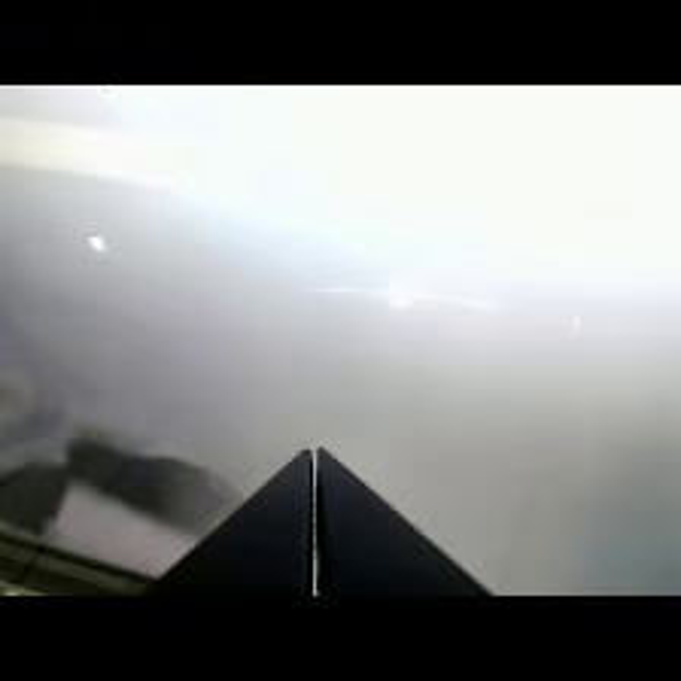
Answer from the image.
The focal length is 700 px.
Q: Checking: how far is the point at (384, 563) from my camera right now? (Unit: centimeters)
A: Approx. 13.3 centimeters.
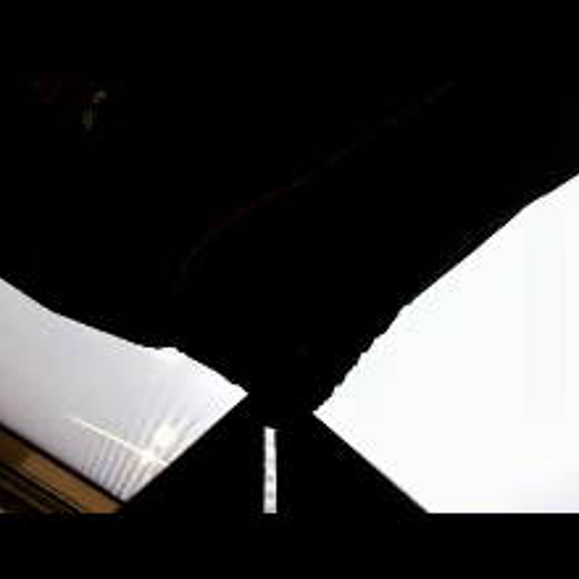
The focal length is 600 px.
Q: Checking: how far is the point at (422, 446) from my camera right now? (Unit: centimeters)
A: Approx. 23.6 centimeters.
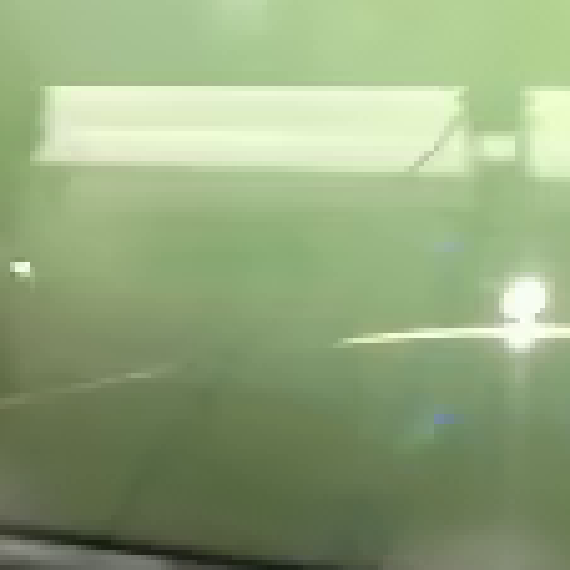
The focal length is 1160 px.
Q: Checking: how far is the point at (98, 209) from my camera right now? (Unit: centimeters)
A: Approx. 28.6 centimeters.
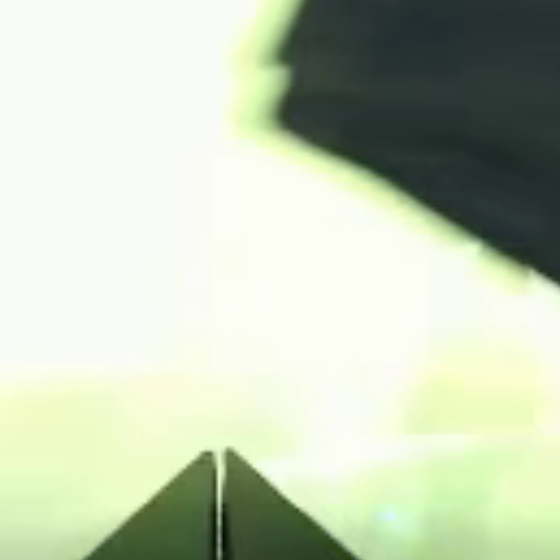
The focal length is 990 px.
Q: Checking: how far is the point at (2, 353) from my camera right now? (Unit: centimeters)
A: Approx. 36.3 centimeters.
